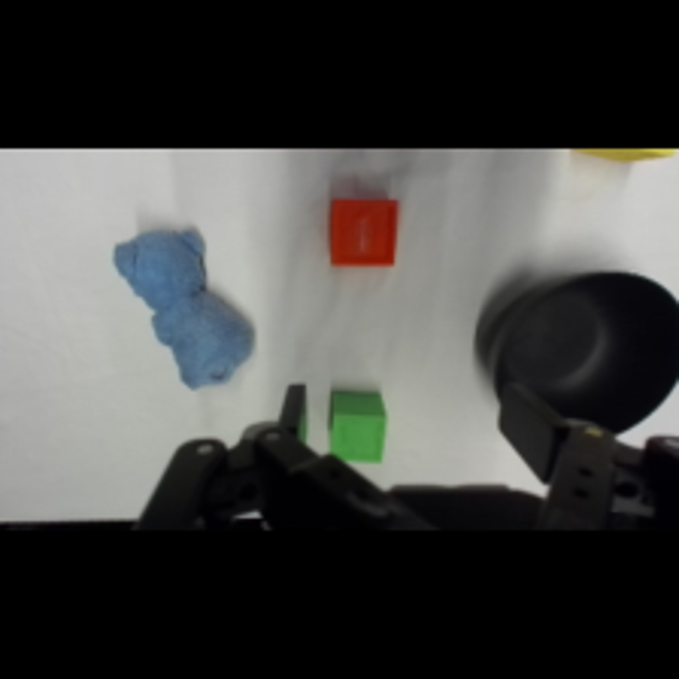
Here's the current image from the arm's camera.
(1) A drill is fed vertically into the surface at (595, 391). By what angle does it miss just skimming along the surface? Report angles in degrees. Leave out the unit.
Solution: 40
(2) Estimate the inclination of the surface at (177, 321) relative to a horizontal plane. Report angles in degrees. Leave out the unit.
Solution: 22
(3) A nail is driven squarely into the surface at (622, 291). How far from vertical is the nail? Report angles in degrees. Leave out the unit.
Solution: 62
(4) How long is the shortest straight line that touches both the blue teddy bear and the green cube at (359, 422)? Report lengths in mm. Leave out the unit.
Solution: 98
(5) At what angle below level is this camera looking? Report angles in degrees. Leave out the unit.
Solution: 71
